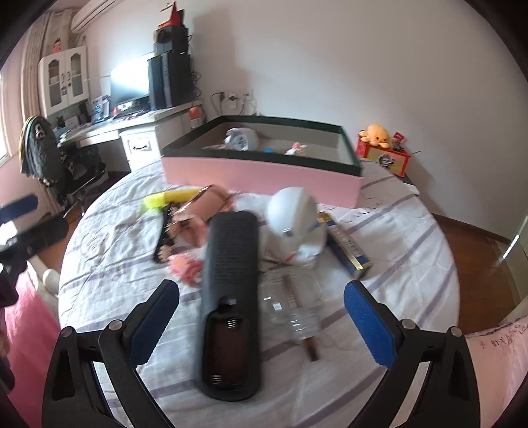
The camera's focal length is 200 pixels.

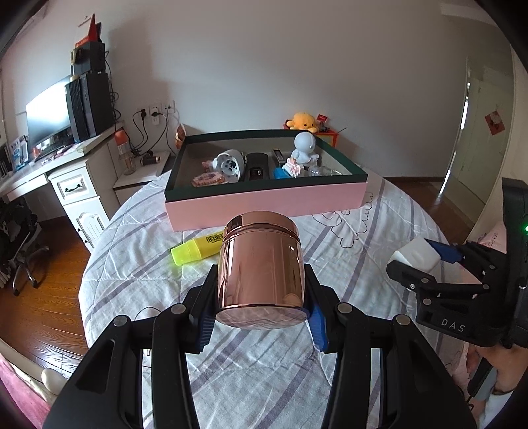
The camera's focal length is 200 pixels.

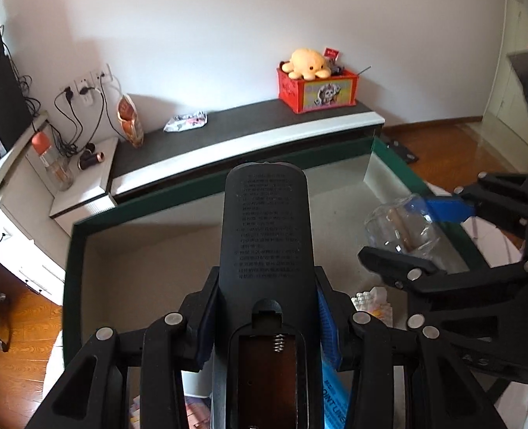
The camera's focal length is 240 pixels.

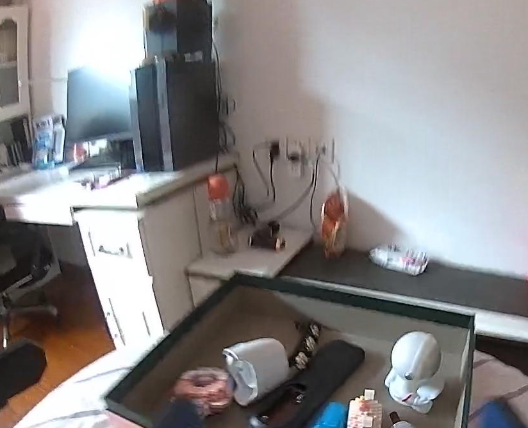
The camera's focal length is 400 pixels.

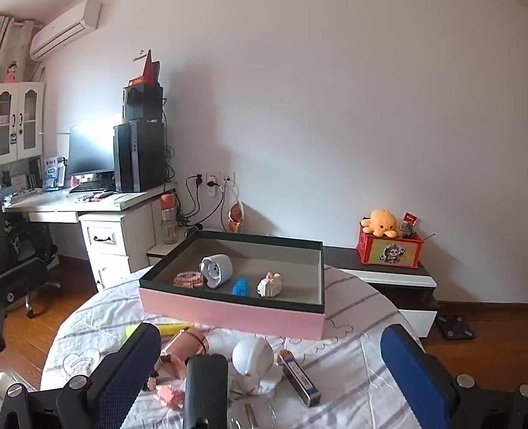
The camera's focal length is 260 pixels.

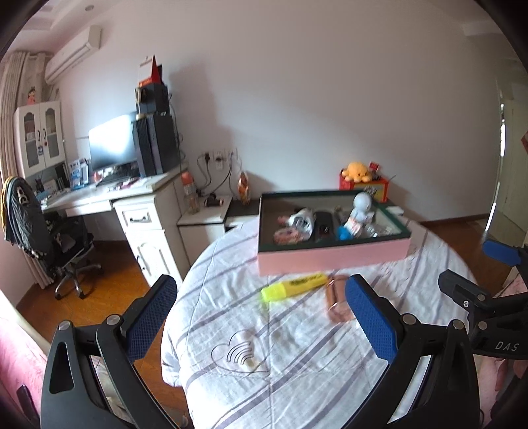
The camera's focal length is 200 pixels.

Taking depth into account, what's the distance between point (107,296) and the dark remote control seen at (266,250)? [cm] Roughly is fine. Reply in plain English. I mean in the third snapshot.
It comes to 15 cm.
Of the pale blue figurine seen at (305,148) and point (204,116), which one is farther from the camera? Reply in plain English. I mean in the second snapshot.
Looks like point (204,116).
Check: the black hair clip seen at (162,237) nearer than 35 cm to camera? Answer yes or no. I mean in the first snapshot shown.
Yes
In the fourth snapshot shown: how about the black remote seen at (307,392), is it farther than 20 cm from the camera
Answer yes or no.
Yes
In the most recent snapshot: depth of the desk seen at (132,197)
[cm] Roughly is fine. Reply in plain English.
Roughly 94 cm from the viewpoint.
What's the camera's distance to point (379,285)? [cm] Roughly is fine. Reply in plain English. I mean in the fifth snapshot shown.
That's 111 cm.
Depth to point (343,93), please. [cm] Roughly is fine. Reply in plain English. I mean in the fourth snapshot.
Roughly 127 cm.
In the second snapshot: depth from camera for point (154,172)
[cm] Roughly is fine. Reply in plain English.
I'd estimate 101 cm.
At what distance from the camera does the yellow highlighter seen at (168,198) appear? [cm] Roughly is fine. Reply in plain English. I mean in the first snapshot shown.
24 cm, roughly.
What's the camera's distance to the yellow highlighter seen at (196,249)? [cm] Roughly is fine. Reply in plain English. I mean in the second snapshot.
It's about 21 cm away.
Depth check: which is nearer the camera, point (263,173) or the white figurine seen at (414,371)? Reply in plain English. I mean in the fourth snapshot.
The white figurine seen at (414,371), it seems.
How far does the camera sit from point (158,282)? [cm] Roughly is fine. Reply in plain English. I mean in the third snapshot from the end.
Depth: 116 cm.
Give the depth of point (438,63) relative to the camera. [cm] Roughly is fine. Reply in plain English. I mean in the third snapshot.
About 116 cm.
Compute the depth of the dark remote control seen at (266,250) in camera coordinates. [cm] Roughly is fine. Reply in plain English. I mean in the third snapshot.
Estimated at 10 cm.
